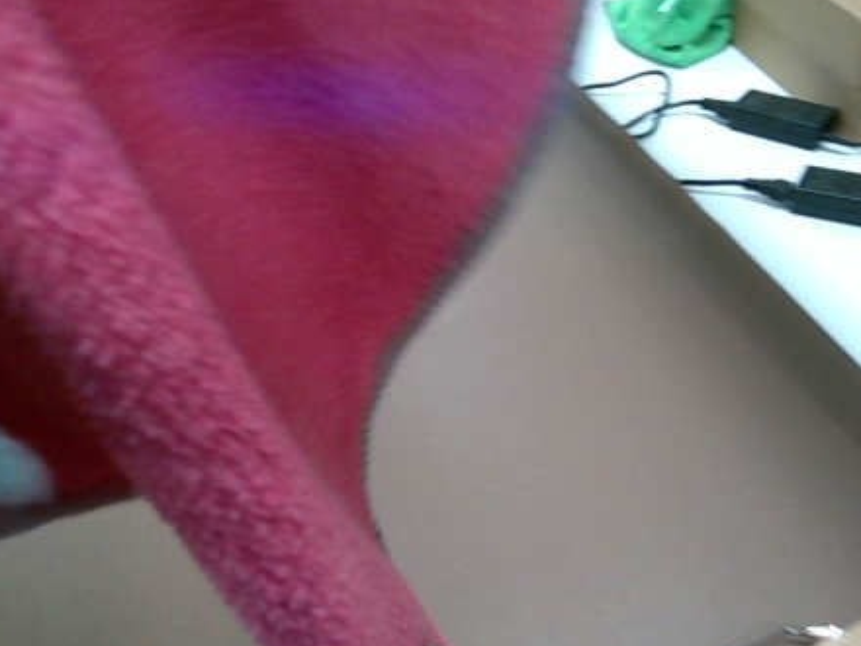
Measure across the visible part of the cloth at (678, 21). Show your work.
Real size ~ 14.7 cm
Opposite edges: (617, 37), (733, 8)
Size in the image = sqrt((733 - 617)**2 + (37 - 8)**2) = 120 px
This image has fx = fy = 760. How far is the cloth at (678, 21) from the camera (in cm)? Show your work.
Depth = focal length * real size / size in the image = 760 * 14.7 / 120 = 93.1 cm
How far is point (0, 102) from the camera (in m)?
0.091
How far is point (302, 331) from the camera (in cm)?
15.1
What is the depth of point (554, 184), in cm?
83.4
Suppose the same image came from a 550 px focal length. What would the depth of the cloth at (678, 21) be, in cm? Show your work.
Depth = focal length * real size / size in the image = 550 * 14.7 / 120 = 67.4 cm
